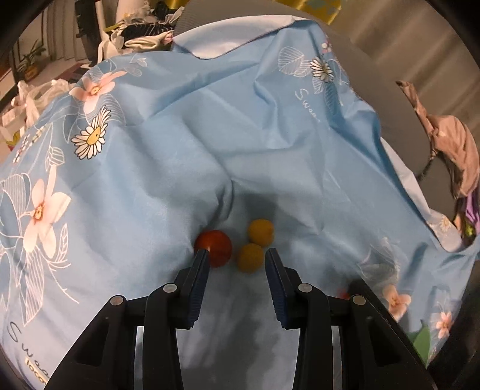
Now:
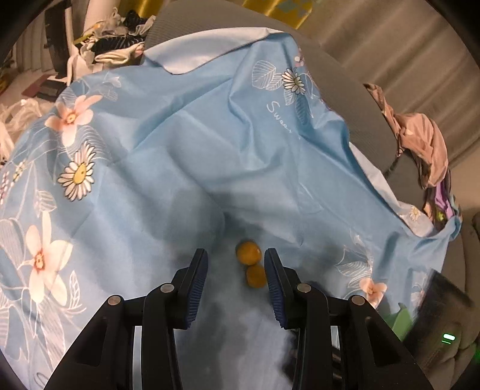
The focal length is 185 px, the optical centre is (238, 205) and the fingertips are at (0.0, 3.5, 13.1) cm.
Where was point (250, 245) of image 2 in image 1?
[262, 224]
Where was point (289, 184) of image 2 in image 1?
[313, 168]
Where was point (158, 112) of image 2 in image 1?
[179, 87]
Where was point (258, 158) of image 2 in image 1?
[281, 138]
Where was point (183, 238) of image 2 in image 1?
[186, 204]
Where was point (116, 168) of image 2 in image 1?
[128, 130]
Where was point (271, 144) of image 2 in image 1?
[296, 127]
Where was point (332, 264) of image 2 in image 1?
[355, 262]
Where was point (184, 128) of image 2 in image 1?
[204, 103]
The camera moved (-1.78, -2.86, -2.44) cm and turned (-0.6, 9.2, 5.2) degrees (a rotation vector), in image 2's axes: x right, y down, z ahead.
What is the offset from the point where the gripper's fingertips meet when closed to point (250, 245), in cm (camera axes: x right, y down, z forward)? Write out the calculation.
Match in image 1: (262, 224)
Lens distortion: small
With the camera's turn undone = (262, 224) rotated by (0.6, -9.2, -5.2) degrees = (234, 221)
Disparity in y = 221 − 245 = -24 px
Pixels from centre = 221 − 205 = 16 px
Depth = (focal length × move down − pixels from centre × move ahead) ÷ disparity = (185 × (-2.86) − 16 × (-2.44)) ÷ (-24) = (-529.1 − (-39.04)) ÷ (-24) = -490.06 ÷ (-24) = 20.4 cm
Right of the camera = (x − centre x) × depth ÷ focal length = (250 − 238) × 20.4 ÷ 185 = 1.3 cm
Down from the camera = (y − centre y) × depth ÷ focal length = (245 − 205) × 20.4 ÷ 185 = 4.4 cm
From the fingertips = (right, down, depth) − fingertips = (1.3, 4.4, 20.4) − (0.0, 3.5, 13.1) = (1.3, 0.9, 7.3) cm
Between the fingers? no
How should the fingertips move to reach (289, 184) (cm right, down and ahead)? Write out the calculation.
Match in image 1: (313, 168)
Lens distortion: too large to triangulate
Estimated depth ≈ 24.8 cm
Right of the camera ≈ 7.0 cm
Down from the camera ≈ -2.8 cm
From the fingertips = (right, down, depth) − fingertips = (7.0, -2.8, 24.8) − (0.0, 3.5, 13.1) = (7.0, -6.3, 11.7) cm
Between the fingers? no
